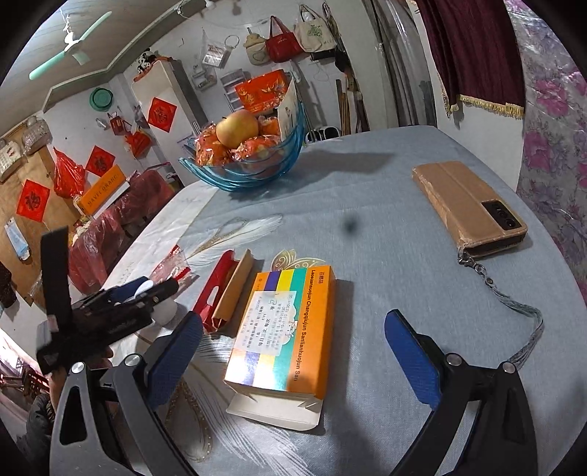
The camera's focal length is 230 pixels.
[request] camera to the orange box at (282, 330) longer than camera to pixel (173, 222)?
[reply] No
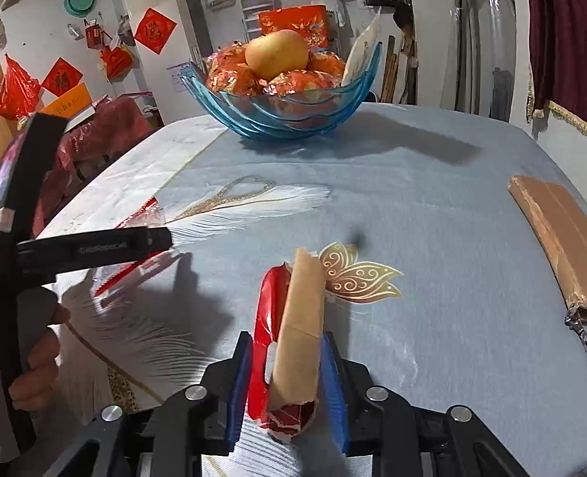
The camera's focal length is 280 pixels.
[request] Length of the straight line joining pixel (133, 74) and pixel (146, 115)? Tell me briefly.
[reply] I get 51.2 centimeters.
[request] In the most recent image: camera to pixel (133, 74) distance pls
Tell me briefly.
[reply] I'd say 211.4 centimeters.
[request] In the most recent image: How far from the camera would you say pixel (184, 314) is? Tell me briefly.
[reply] 16.7 centimeters.
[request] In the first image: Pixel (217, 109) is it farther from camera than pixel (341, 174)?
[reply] Yes
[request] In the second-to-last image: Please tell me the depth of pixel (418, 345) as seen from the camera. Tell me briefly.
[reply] 7.5 centimeters.
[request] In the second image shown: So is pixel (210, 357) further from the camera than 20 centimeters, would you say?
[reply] No
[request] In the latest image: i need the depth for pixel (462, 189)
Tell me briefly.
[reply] Pixel (462, 189) sits about 22.4 centimeters away.
